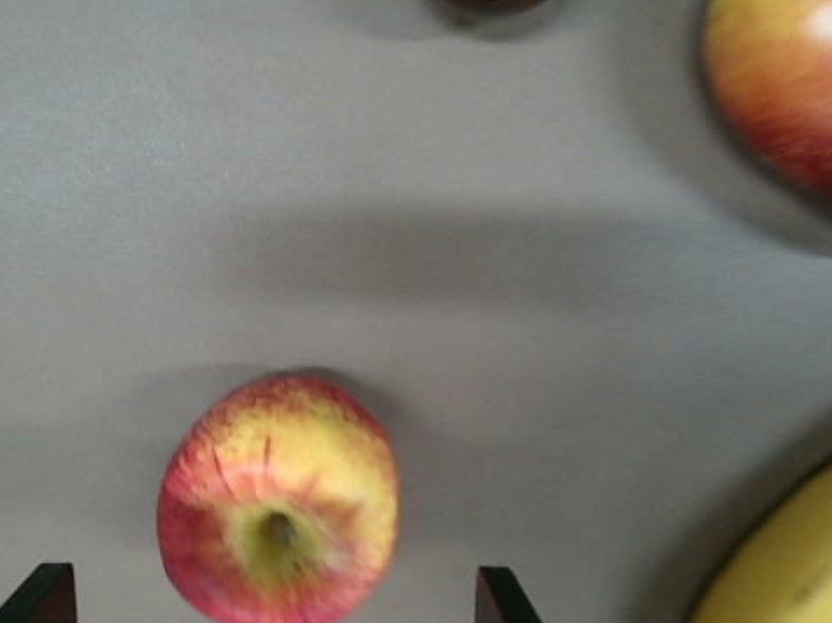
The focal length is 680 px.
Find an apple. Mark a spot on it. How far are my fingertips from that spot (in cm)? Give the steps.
Where the fingertips would meet: at (275, 603), depth ≈ 16.4 cm
Apple: at (278, 502), depth ≈ 18.4 cm
Ahead = object depth - fingertip depth = 18.4 - 16.4 = 2.0 cm
Right of the fingertips ≈ 0.0 cm
Down from the fingertips ≈ -2.0 cm
Straight-line distance = √(ahead² + right² + down²) = √(2.0² + 0.0² + (-2.0)²) = 2.8 cm
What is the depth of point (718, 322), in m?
0.23
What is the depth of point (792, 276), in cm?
23.0
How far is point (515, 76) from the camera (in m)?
0.22
